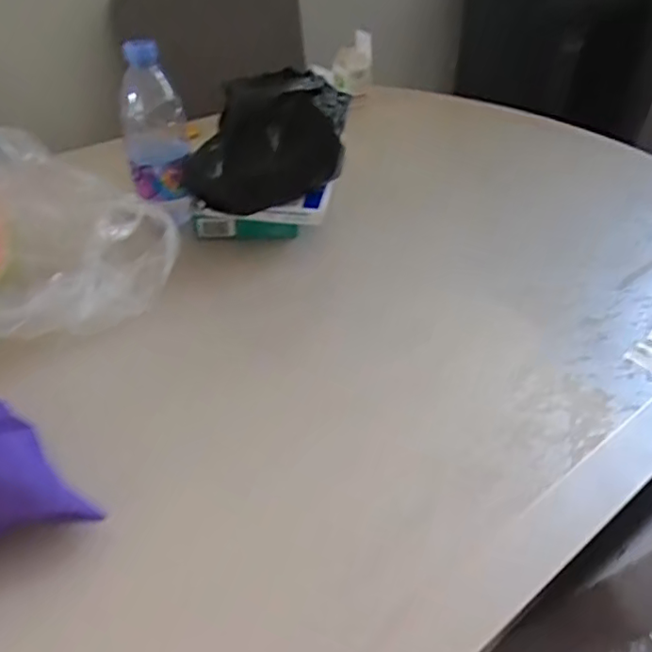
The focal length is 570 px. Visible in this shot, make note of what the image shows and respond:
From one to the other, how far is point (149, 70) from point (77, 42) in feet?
2.289

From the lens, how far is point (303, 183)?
0.653 m

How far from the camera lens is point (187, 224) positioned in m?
0.655

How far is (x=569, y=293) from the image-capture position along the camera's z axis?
607 millimetres

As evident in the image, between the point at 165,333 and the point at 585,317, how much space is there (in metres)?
0.418

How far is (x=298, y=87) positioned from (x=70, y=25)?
2.613 feet

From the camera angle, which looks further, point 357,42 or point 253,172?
point 357,42

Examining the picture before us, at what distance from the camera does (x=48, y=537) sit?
0.381m

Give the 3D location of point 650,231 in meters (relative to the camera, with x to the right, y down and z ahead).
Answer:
(0.413, -0.120, 0.728)

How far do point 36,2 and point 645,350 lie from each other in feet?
3.994

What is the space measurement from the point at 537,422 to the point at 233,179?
37.6cm

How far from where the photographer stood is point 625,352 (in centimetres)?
52.6

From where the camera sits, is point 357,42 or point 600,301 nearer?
point 600,301

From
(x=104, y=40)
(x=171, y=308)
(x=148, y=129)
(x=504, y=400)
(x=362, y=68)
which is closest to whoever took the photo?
(x=504, y=400)

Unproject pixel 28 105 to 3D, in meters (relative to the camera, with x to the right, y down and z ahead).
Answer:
(-0.677, -0.503, 1.304)

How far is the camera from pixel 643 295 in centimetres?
60.9

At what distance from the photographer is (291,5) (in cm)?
112.4

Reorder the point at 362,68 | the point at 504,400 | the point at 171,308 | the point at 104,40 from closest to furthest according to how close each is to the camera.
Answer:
the point at 504,400
the point at 171,308
the point at 362,68
the point at 104,40

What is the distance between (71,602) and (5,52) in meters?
1.244

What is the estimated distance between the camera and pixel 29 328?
0.497m

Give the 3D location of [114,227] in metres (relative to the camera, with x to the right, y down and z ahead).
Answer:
(-0.194, -0.090, 0.526)

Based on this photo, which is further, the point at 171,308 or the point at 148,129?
the point at 148,129

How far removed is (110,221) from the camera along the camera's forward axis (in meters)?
0.547
